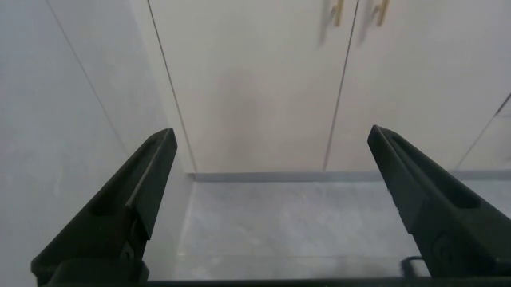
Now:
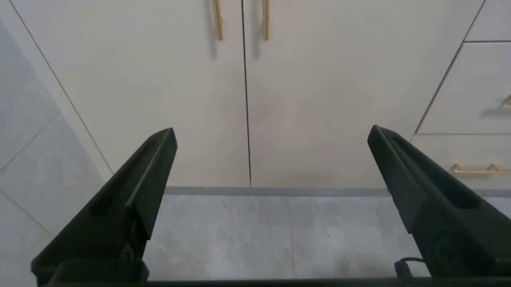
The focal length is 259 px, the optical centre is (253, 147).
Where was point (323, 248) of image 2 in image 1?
[391, 228]
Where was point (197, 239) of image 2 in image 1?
[271, 223]
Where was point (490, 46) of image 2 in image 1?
out of view
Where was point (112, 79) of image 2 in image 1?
[220, 67]
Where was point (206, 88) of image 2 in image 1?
[306, 76]
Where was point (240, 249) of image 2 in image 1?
[314, 231]
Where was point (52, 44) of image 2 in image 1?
[174, 33]
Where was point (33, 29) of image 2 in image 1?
[161, 20]
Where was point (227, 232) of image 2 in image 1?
[298, 216]
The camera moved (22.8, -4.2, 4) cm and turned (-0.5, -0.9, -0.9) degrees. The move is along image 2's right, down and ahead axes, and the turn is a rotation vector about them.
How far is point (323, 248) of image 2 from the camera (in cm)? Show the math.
Match in image 1: (391, 228)
Lens distortion: small
Without the rotation = (391, 228) rotated by (0.5, 0.9, 0.9) degrees = (395, 228)
Parallax in x = 395 − 323 = 72 px
Pixels from centre = 395 − 253 = 142 px
Depth = (focal length × move right − pixels from centre × move ahead) / parallax = (259 × 22.8 − 142 × 4) / 72 = (5905.2 − 568) / 72 = 5337.2 / 72 = 74.1 cm
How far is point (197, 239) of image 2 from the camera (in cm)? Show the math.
Match in image 1: (271, 223)
Lens distortion: small
Without the rotation = (271, 223) rotated by (0.5, 0.9, 0.9) degrees = (274, 221)
Parallax in x = 274 − 197 = 77 px
Pixels from centre = 274 − 253 = 21 px
Depth = (focal length × move right − pixels from centre × move ahead) / parallax = (259 × 22.8 − 21 × 4) / 77 = (5905.2 − 84) / 77 = 5821.2 / 77 = 75.6 cm
